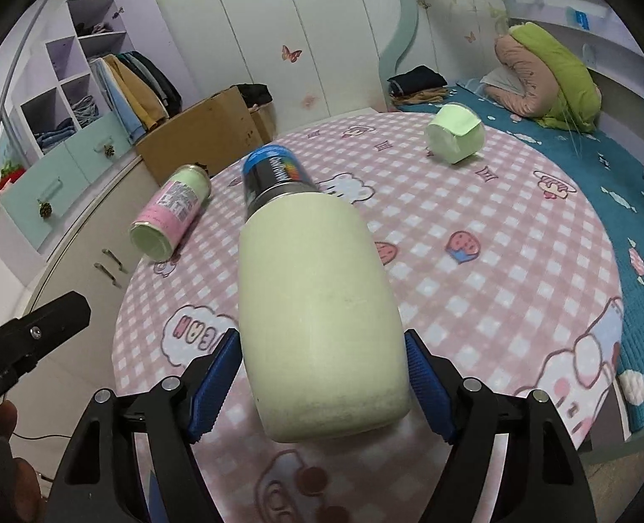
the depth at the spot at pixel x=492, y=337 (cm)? Approx. 12.3 cm.
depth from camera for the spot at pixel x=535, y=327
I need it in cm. Approx. 11.4 cm.
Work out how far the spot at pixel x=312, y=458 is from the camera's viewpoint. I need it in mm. Approx. 108 mm.
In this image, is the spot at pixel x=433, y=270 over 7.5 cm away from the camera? Yes.
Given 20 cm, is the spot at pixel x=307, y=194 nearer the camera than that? Yes.
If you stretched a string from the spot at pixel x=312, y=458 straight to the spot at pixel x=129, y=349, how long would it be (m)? Approx. 0.213 m.
